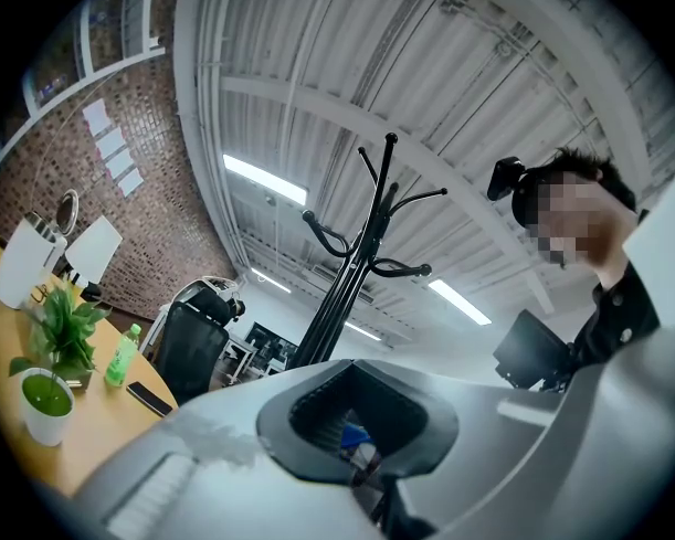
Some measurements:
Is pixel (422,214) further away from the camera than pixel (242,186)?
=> No.
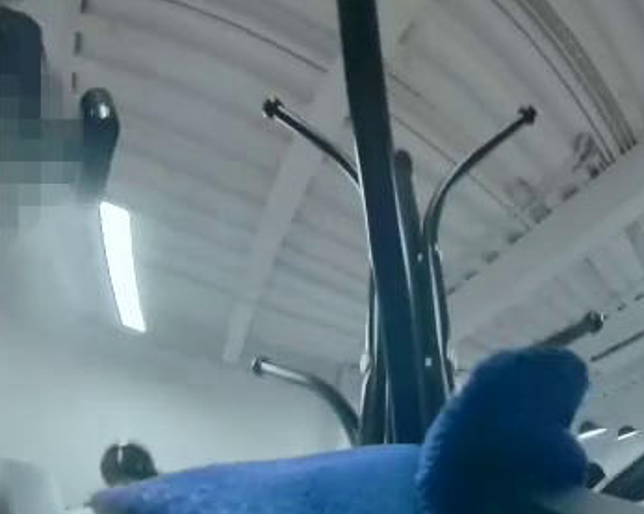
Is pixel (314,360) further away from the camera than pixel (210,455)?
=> Yes.
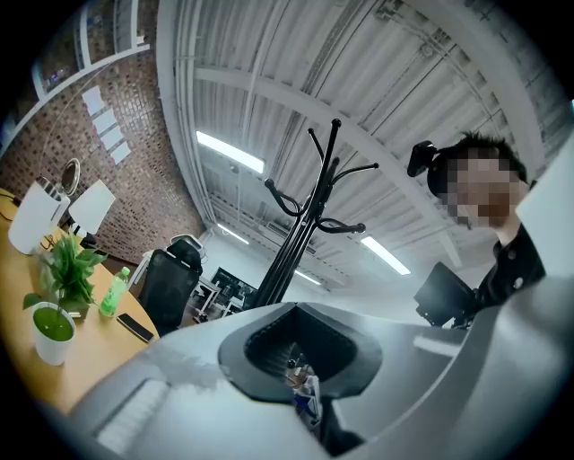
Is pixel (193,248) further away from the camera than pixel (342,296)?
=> No.
